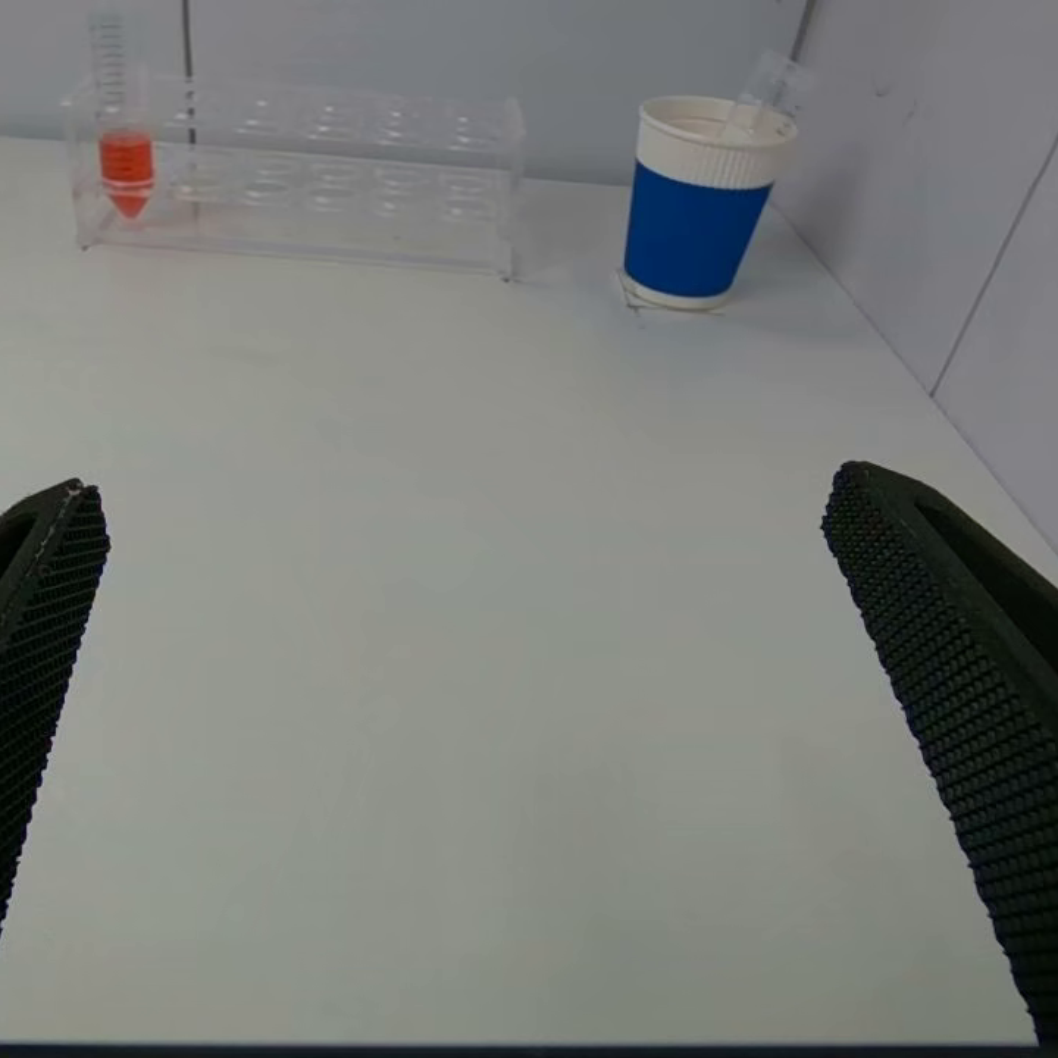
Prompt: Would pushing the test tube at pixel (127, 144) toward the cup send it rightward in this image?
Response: yes

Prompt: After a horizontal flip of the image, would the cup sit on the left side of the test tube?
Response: yes

